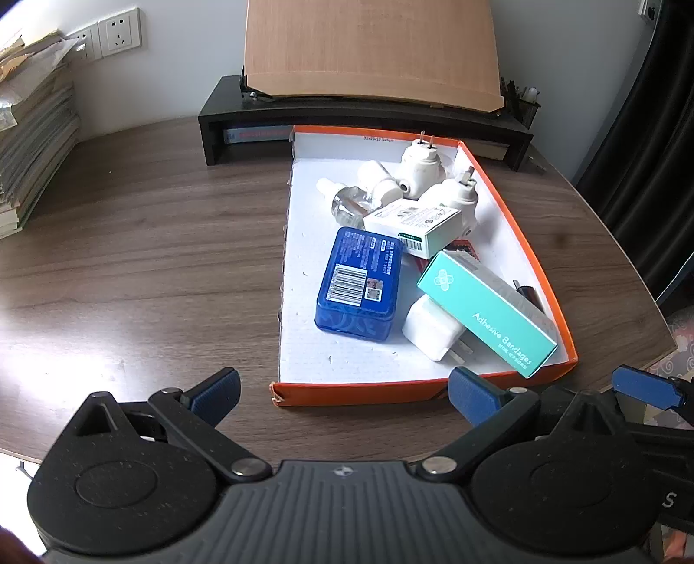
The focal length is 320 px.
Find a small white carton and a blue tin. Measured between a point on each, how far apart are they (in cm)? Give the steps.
Small white carton: at (412, 226), depth ≈ 26.8 cm
Blue tin: at (360, 282), depth ≈ 24.6 cm
Difference in the image plane ≈ 6.8 cm
Depth difference = 26.8 - 24.6 = 2.2 cm
Total distance = √(difference in the image plane² + depth difference²) = √(6.8² + 2.2²) = 7.1 cm
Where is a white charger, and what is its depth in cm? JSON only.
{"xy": [432, 332], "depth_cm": 22.9}
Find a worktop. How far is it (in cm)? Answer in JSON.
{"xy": [130, 260], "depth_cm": 28.2}
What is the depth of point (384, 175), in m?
0.338
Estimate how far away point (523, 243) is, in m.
0.277
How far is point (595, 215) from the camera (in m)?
0.436
